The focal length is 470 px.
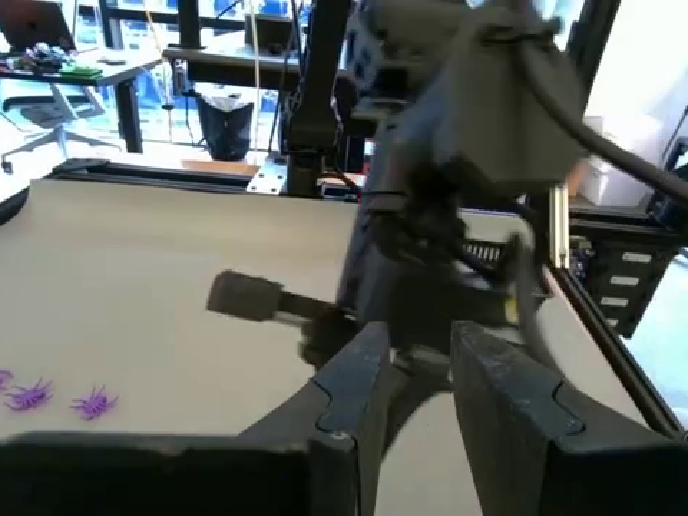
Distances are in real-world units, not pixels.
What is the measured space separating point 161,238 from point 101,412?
27.9 centimetres

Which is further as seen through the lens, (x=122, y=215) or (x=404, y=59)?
(x=122, y=215)

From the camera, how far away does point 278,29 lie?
107.4cm

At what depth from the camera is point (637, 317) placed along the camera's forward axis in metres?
0.753

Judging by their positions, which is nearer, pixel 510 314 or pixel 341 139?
pixel 510 314

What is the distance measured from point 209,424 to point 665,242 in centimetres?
71.1

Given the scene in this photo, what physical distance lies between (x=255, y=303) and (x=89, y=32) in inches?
149.41

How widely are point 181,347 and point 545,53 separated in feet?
1.245

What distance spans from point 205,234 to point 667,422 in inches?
21.58

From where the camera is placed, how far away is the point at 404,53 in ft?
0.798

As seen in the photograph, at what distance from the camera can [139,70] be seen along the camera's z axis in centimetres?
212.5

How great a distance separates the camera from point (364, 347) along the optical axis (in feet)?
0.294

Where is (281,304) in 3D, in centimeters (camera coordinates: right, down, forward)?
(-3.0, 2.2, 22.3)

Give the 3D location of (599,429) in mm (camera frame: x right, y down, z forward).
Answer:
(33, 22, 57)

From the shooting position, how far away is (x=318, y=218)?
2.155 feet

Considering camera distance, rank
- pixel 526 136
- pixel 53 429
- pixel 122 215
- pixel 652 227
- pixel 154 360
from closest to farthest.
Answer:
pixel 526 136, pixel 53 429, pixel 154 360, pixel 122 215, pixel 652 227

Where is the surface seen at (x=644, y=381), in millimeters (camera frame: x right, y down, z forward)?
(291, 120, 433)

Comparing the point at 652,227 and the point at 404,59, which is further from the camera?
the point at 652,227

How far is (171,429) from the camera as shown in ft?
1.163

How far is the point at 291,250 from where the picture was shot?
60.4 centimetres

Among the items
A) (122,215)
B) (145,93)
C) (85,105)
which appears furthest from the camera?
(85,105)

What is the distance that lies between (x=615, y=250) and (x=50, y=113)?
326.5cm

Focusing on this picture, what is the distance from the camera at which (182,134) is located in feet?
10.188
